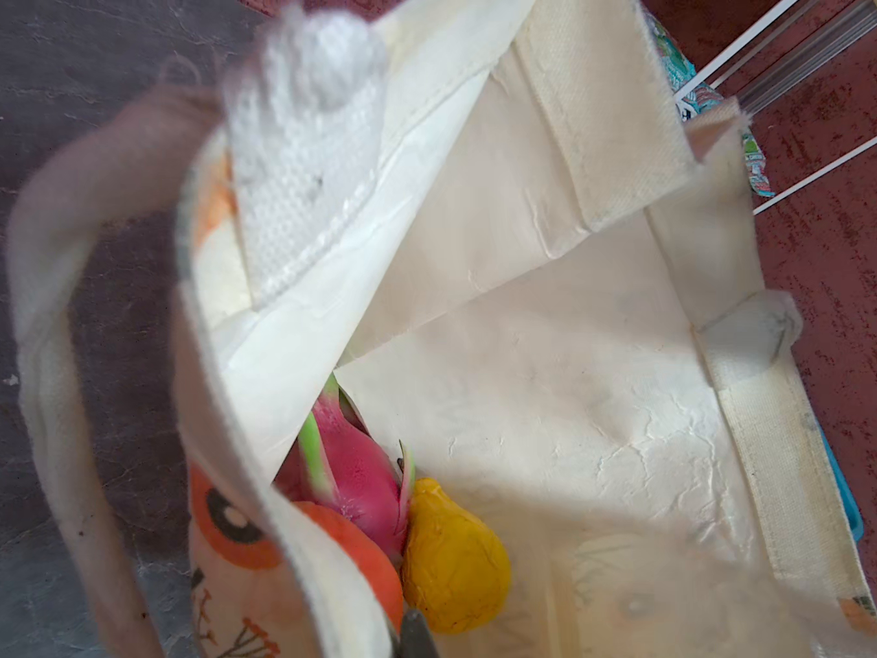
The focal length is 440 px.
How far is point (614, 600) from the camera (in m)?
0.25
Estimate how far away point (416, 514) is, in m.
0.26
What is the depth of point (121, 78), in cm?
34.9
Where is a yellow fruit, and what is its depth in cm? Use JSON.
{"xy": [456, 563], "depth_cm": 24.1}
